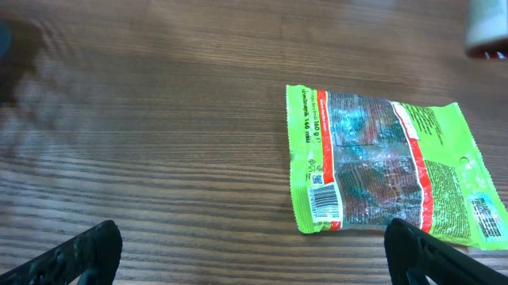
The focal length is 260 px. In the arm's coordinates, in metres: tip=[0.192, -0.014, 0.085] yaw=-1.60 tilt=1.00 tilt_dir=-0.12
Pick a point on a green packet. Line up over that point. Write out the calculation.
Green packet: at (386, 162)
Going straight down, the gripper lands at: (231, 262)
Offset right in the picture ≈ 0.122 m
Offset up in the picture ≈ 0.075 m
Picture right, in the arm's axes = (cos(yaw), sin(yaw)) = (cos(-1.60), sin(-1.60)) = (-0.029, -1.000)
Picture up, in the arm's axes = (-sin(yaw), cos(yaw)) = (1.000, -0.029)
Move = offset right × picture right + offset up × picture up = 0.122 × (-0.029, -1.000) + 0.075 × (1.000, -0.029) = (0.071, -0.124) m
New position = tip + move = (0.192, -0.014) + (0.071, -0.124) = (0.263, -0.138) m
Distance to move = √(0.071² + (-0.124)²) = 0.143 m
Lined up before the move (within 0.02 m)? 0.143 ≥ 0.02, so no
